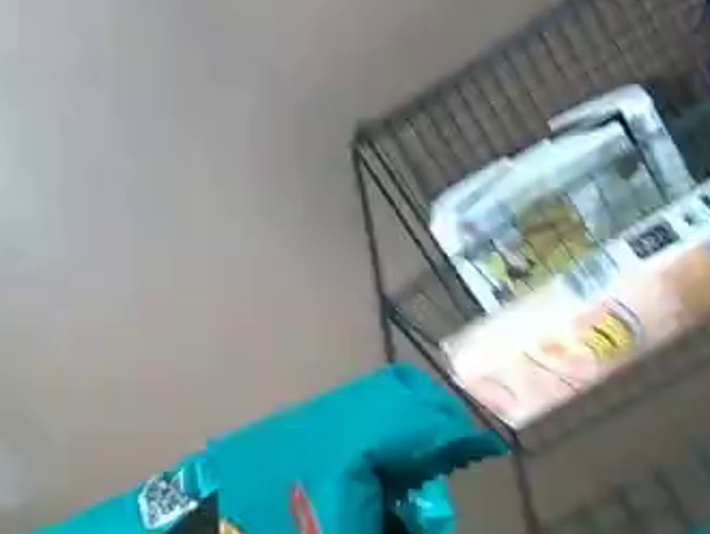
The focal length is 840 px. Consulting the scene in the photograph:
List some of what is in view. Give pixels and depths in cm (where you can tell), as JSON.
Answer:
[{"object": "teal chips bag", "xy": [300, 468], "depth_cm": 14.4}, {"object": "wire rack", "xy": [625, 48]}]

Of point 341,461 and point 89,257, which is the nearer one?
point 341,461

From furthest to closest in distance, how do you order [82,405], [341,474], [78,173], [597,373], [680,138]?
[82,405] > [78,173] > [680,138] > [597,373] > [341,474]

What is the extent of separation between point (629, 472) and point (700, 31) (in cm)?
33.1

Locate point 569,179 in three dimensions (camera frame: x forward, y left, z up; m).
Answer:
(0.509, -0.131, 0.054)

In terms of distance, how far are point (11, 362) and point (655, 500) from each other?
51.5 centimetres

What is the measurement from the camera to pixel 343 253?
0.604m

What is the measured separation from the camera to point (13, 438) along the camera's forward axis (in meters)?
0.685

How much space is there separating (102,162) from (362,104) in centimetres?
19.3

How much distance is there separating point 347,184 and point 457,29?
0.130 meters

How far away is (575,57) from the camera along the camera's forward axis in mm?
543

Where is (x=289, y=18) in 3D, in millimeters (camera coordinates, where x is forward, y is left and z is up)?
(551, 44, 167)

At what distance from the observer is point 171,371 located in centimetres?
64.9

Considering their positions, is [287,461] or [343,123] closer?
[287,461]

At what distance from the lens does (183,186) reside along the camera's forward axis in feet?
1.959

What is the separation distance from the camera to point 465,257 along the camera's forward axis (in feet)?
1.779

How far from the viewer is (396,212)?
22.94 inches

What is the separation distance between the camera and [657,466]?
0.644 m
